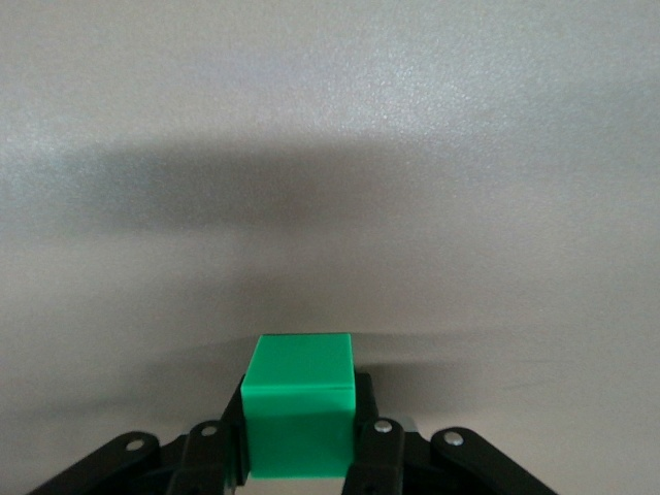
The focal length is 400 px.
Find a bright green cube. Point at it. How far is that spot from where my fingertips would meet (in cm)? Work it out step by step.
Where the fingertips would meet: pixel (306, 394), depth: about 16.4 cm
Bright green cube: pixel (299, 384), depth: about 12.4 cm
Forward = object depth - fingertip depth = 12.4 - 16.4 = -4.0 cm
Right of the fingertips: about 0.1 cm
Down from the fingertips: about -1.8 cm
Total distance = sqrt(forward^2 + right^2 + down^2) = sqrt((-4.0)^2 + 0.1^2 + (-1.8)^2) = 4.4 cm
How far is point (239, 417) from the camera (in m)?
0.127
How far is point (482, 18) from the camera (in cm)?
12.3
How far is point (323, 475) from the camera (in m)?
0.129
